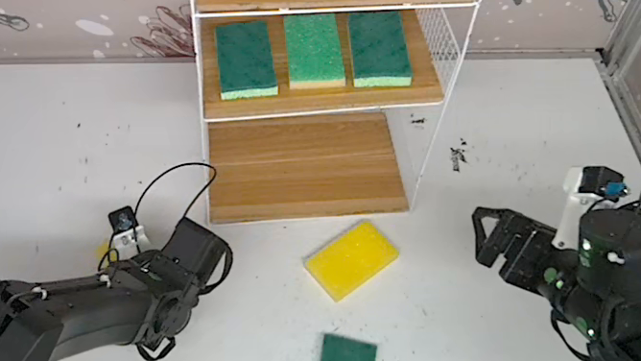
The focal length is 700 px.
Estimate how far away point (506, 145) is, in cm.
111.7
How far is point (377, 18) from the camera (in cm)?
90.6
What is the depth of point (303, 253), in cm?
98.9
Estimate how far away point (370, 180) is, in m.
1.07
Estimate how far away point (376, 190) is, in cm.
106.5
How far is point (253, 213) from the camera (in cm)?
102.4
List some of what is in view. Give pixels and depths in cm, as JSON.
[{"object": "yellow sponge", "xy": [344, 263], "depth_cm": 96.5}]
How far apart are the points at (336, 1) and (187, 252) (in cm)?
31.1
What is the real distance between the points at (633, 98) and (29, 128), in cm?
104.6
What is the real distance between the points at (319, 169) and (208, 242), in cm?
34.1
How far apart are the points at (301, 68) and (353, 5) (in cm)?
15.0
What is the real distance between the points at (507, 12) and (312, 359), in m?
0.70
